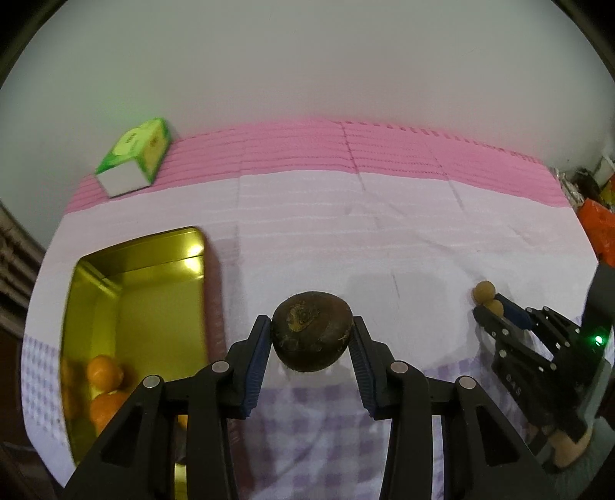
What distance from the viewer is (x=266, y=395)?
16.3 cm

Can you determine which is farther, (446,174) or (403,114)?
(403,114)

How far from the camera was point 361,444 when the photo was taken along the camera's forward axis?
0.14 m

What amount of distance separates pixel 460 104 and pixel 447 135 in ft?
0.25

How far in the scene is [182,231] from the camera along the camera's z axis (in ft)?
0.61

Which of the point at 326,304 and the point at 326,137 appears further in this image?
the point at 326,137

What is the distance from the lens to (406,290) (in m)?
0.21

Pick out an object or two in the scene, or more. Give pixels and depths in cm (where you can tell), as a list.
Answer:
- gold tin (200, 277)
- dark round fruit (311, 331): 10.1 cm

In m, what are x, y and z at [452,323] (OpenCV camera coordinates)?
(0.140, 0.062, 0.193)

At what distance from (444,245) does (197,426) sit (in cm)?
27.3

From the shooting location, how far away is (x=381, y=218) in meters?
0.26

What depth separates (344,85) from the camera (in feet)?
1.01

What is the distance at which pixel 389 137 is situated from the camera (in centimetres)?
34.4

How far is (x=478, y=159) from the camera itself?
0.34 metres

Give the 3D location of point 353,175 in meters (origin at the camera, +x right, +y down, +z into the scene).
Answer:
(0.060, -0.109, 0.291)

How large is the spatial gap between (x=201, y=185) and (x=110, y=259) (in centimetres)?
15.5

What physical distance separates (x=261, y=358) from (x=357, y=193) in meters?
0.23
